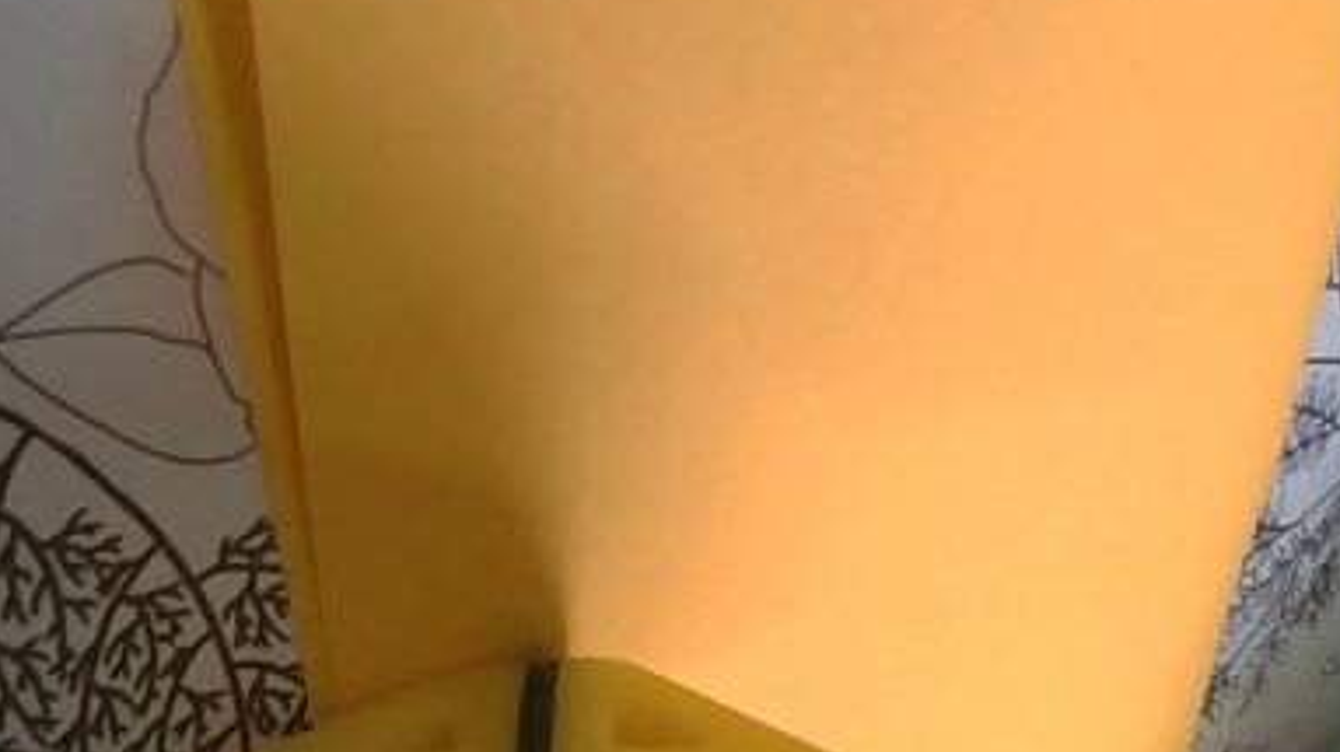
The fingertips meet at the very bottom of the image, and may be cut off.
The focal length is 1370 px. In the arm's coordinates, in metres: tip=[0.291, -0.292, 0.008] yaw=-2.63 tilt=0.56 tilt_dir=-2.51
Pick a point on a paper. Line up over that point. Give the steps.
Paper: pixel (778, 243)
Where the gripper would land: (524, 728)
Gap right in the picture: about 0.020 m
Gap up in the picture: about 0.031 m
Picture right, in the arm's axes = (cos(yaw), sin(yaw)) = (cos(-2.63), sin(-2.63)) = (-0.872, -0.490)
Picture up, in the arm's axes = (-sin(yaw), cos(yaw)) = (0.490, -0.872)
Move = gap right * picture right + gap up * picture up = 0.020 * (-0.872, -0.490) + 0.031 * (0.490, -0.872) = (-0.002, -0.037) m
New position = tip + move = (0.291, -0.292) + (-0.002, -0.037) = (0.289, -0.329) m
Distance to move = sqrt((-0.002)^2 + (-0.037)^2) = 0.037 m
Already lined up (within 0.02 m)? 0.037 >= 0.02, so no
